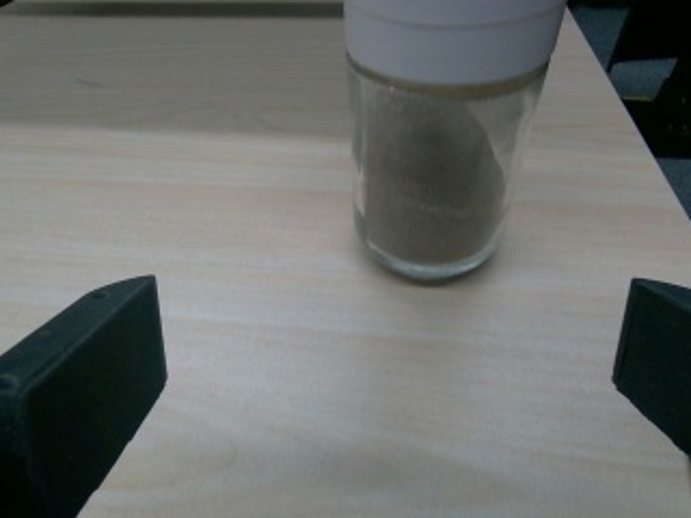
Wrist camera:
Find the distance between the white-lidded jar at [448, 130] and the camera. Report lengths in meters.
Close to 0.12 m.

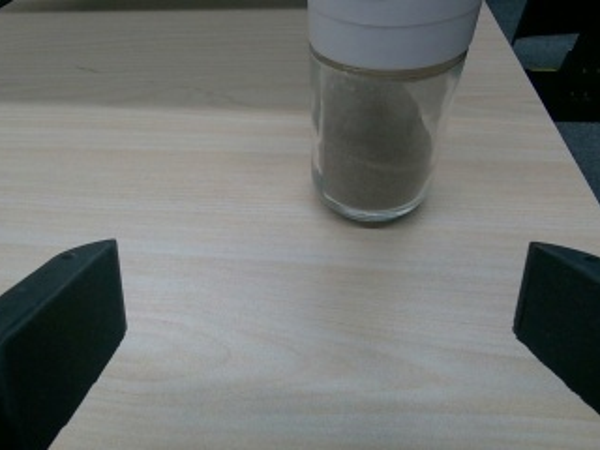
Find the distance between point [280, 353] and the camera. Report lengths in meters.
Close to 0.14 m.

